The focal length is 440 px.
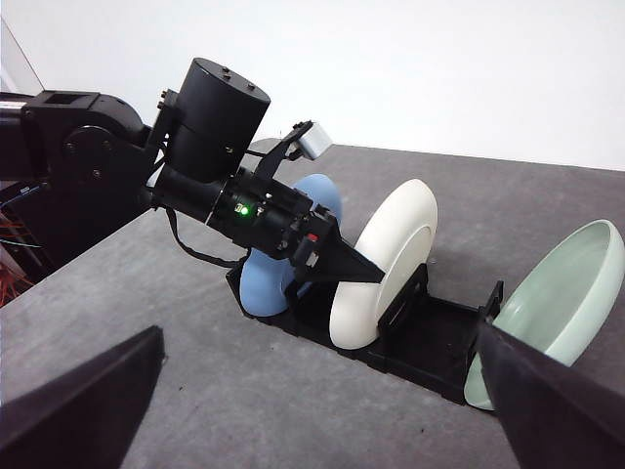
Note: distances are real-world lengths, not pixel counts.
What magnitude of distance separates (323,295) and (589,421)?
0.55m

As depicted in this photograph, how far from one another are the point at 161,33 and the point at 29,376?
90.6 cm

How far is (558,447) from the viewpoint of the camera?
0.08m

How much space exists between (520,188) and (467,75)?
0.21 m

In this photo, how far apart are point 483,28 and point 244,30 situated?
536 millimetres

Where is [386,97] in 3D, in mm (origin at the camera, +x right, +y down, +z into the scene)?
(128, -267, 869)

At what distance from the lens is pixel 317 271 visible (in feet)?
1.29

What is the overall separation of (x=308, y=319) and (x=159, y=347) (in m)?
0.49

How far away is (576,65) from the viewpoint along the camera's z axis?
0.64m

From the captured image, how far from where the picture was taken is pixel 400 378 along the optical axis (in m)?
0.49

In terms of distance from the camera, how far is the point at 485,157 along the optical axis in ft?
2.67

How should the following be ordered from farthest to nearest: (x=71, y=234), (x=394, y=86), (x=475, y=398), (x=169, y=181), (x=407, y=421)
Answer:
(x=71, y=234), (x=394, y=86), (x=407, y=421), (x=475, y=398), (x=169, y=181)

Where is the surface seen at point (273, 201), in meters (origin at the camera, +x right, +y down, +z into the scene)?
(-0.039, -0.026, 0.363)

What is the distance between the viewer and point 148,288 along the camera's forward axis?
75.0 cm

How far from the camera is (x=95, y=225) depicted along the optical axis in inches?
68.14

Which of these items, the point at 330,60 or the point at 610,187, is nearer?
the point at 610,187

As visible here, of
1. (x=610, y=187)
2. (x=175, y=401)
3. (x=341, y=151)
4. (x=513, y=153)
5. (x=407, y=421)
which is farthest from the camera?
(x=341, y=151)

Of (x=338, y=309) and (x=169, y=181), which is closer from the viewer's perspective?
(x=169, y=181)

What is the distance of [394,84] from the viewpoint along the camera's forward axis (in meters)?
0.84

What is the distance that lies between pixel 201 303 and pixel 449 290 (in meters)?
0.37

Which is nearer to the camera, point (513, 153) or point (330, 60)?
point (513, 153)

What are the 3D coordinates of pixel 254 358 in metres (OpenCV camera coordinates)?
(-0.085, 0.159, 0.564)

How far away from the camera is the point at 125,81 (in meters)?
1.44
